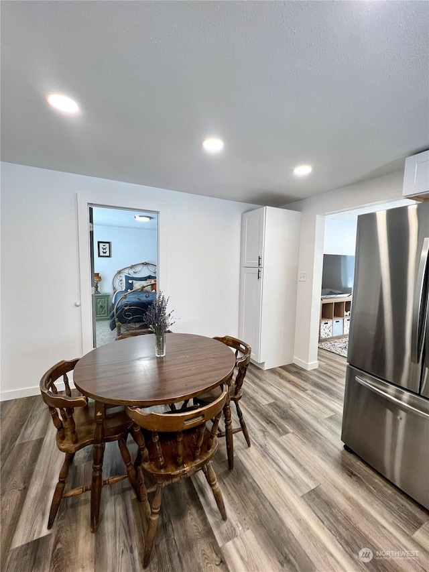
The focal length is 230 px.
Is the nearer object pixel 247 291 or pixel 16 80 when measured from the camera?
pixel 16 80

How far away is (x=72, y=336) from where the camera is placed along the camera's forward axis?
271 centimetres

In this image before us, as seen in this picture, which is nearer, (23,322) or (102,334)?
(23,322)

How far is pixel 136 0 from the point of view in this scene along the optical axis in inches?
33.3

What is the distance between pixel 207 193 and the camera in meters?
3.17

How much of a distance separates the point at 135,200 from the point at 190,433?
8.41 feet

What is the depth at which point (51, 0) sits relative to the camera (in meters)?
0.86

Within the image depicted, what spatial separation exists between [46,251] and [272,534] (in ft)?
9.97

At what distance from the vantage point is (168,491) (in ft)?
5.07

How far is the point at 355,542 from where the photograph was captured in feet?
4.21

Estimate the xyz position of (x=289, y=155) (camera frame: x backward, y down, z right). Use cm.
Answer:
(-200, -113, 64)

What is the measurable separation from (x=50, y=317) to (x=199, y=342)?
1776 millimetres

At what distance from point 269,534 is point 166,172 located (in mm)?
2967

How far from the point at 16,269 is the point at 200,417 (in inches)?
98.7

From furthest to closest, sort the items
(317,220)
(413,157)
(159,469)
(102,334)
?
1. (102,334)
2. (317,220)
3. (413,157)
4. (159,469)

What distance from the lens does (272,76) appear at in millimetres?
1166

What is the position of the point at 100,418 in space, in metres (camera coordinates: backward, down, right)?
(-1.27, 0.72, -0.62)

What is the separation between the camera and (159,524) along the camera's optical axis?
135 cm

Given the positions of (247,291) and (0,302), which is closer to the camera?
(0,302)

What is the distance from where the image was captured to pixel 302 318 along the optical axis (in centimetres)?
344

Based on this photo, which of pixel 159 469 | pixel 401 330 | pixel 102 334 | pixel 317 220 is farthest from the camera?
pixel 102 334

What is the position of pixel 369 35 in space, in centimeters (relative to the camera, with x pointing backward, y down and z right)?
(-95, -103, 63)

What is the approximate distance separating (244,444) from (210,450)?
2.84ft
